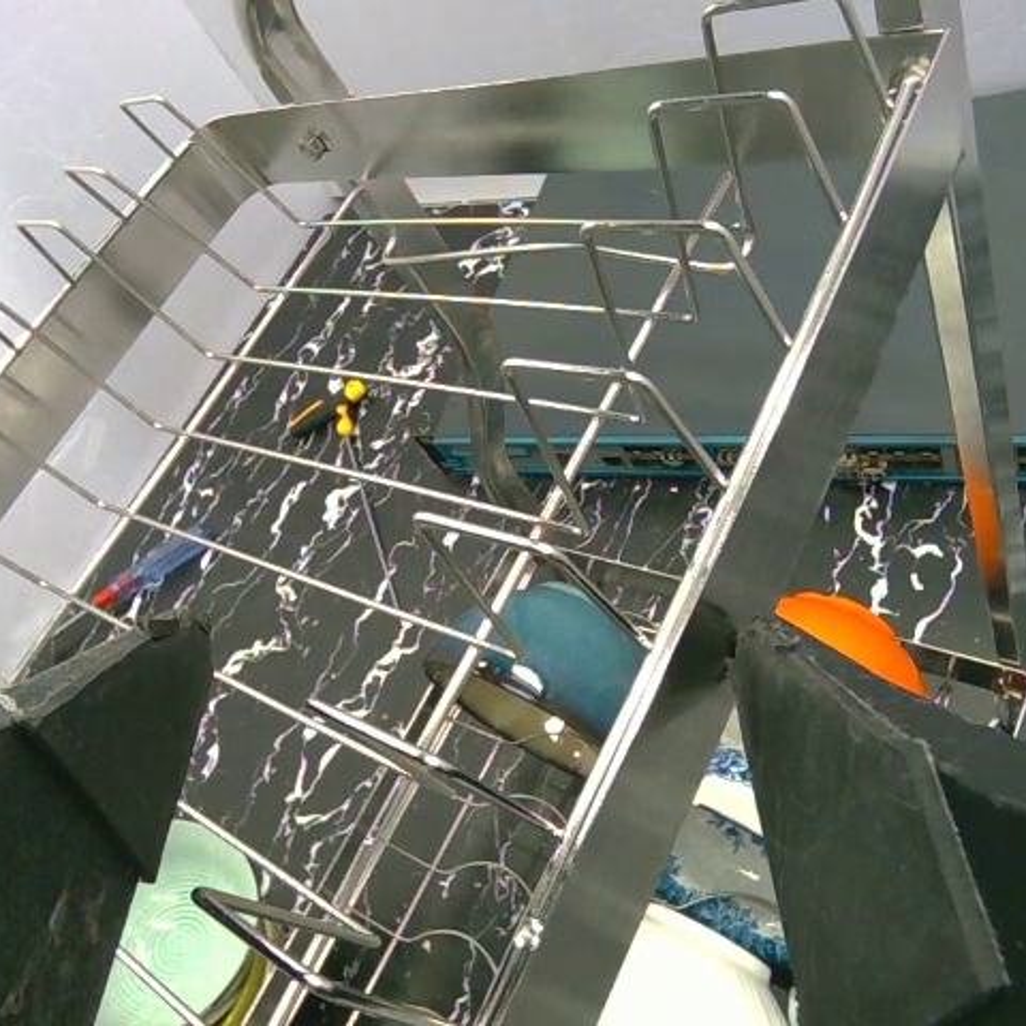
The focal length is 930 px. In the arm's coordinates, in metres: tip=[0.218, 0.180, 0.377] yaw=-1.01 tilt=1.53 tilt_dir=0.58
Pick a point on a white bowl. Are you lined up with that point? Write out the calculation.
White bowl: pixel (691, 982)
Spot straight below the gripper: (863, 1008)
Offset right in the image ≈ -0.039 m
Offset up in the image ≈ -0.007 m (measured in the arm's xy plane; from this camera angle, the point appears above the landing spot)
Image right, in the arm's axes = (cos(yaw), sin(yaw)) = (cos(-1.01), sin(-1.01)) = (0.532, -0.847)
Image up, in the arm's axes = (-sin(yaw), cos(yaw)) = (0.847, 0.532)
Move = offset right * image right + offset up * image up = -0.039 * (0.532, -0.847) + (-0.007) * (0.847, 0.532) = (-0.027, 0.029) m
Goal = tip + move = (0.218, 0.180) + (-0.027, 0.029) = (0.191, 0.209) m
Length of the move = sqrt((-0.027)^2 + 0.029^2) = 0.040 m
Lined up (within 0.02 m)? 0.040 >= 0.02, so no
